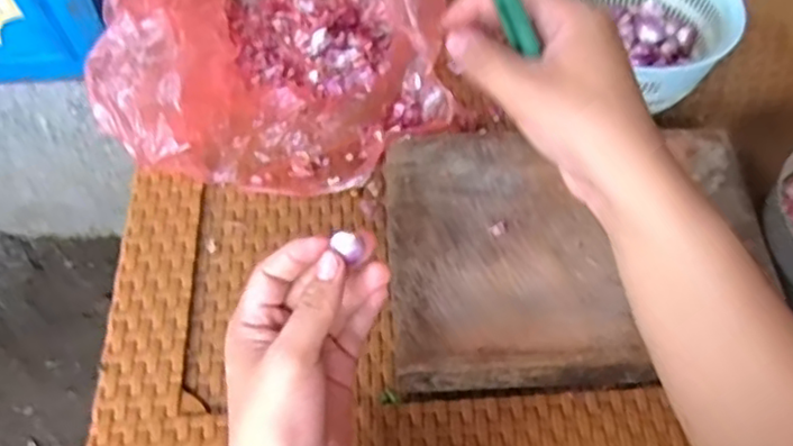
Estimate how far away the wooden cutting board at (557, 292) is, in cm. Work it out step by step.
Opposite edges: (388, 261), (771, 261)
Real size ≈ 29.9 cm
Size in pixels = 771 - 388 = 383 px
Focal length ≈ 720 px
Distance from the camera = focal length · real size / size in pixels = 720 · 29.9 / 383 = 56.2 cm
